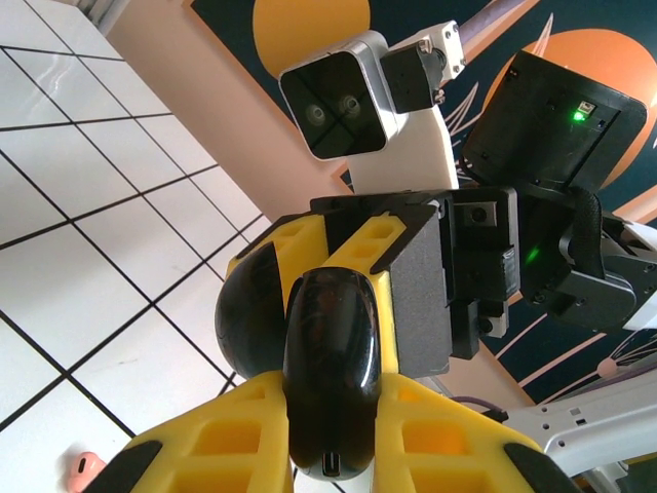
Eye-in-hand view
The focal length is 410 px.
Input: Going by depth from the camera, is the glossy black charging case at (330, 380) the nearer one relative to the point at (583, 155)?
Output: Yep.
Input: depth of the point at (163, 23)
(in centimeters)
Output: It's roughly 63.6cm from the lens.
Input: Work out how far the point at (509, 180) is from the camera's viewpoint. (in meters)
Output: The point at (509, 180) sits about 0.209m away.
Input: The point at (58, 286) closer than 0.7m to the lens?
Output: Yep.
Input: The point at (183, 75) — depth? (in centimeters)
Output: Close to 65.6cm.
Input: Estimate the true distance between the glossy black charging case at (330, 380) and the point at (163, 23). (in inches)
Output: That's roughly 28.6in.
